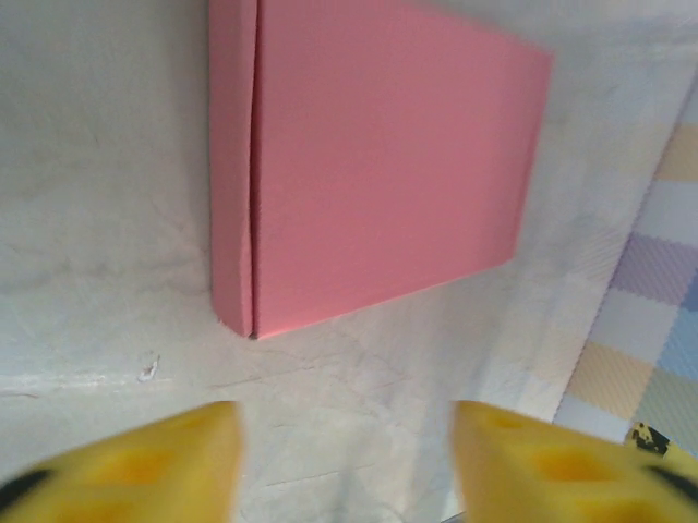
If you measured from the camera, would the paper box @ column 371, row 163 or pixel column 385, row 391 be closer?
paper box @ column 371, row 163

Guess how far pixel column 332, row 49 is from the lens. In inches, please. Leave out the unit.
5.8

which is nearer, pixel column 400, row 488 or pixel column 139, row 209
pixel column 139, row 209

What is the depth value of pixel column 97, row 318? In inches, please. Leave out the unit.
6.0

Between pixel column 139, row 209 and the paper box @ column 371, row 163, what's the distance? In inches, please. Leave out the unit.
3.6

